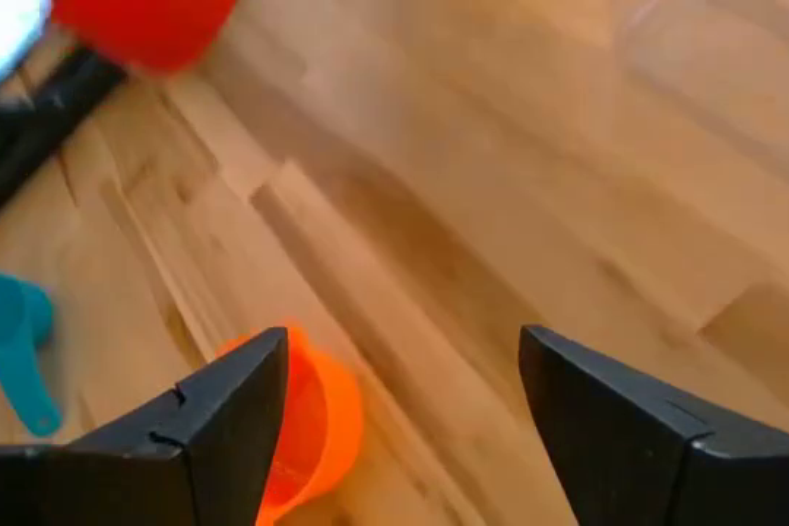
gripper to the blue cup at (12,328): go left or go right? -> Left.
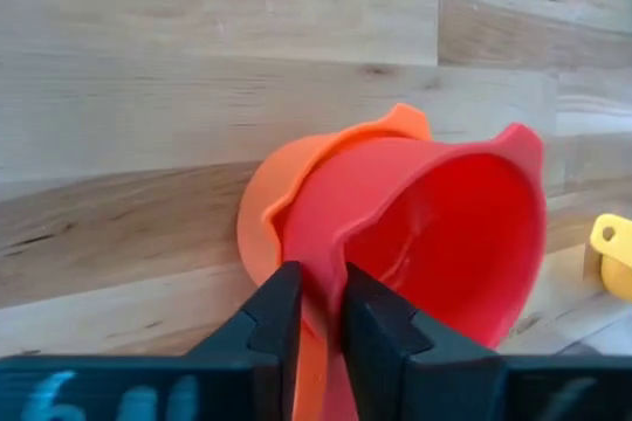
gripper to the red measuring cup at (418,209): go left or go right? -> Right.
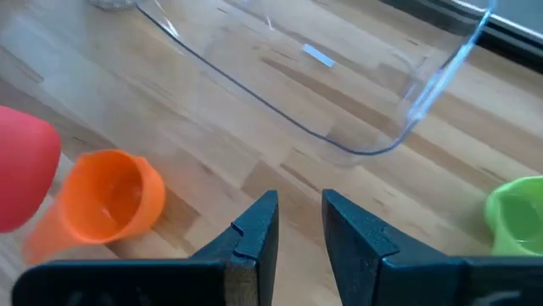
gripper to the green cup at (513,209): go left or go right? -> Right.
